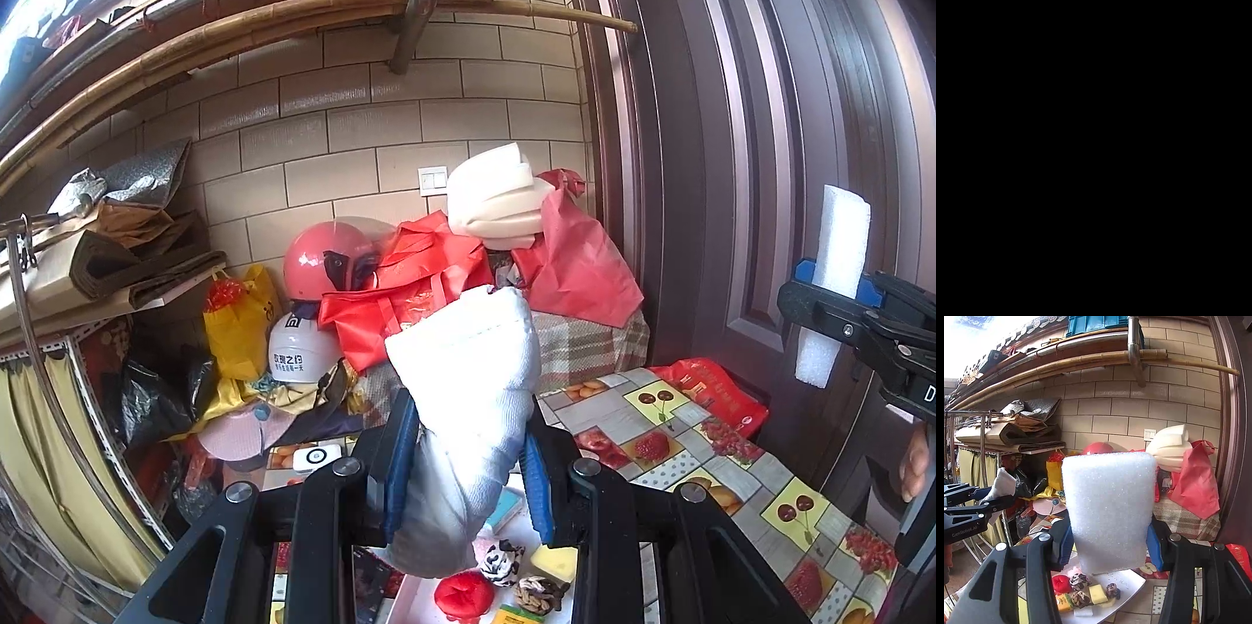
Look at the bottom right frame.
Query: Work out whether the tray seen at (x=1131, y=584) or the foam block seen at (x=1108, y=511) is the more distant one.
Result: tray
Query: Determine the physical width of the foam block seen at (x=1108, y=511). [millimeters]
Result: 48
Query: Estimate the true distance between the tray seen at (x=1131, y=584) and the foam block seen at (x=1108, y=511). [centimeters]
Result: 51.0
